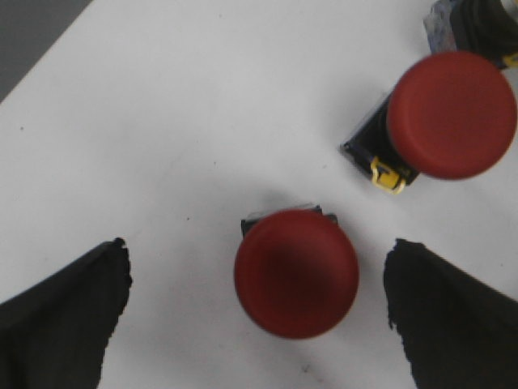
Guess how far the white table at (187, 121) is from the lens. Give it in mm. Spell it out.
One hundred ninety-eight millimetres
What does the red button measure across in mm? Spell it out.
Thirty-eight millimetres
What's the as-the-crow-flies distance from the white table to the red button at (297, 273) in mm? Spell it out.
One hundred seven millimetres
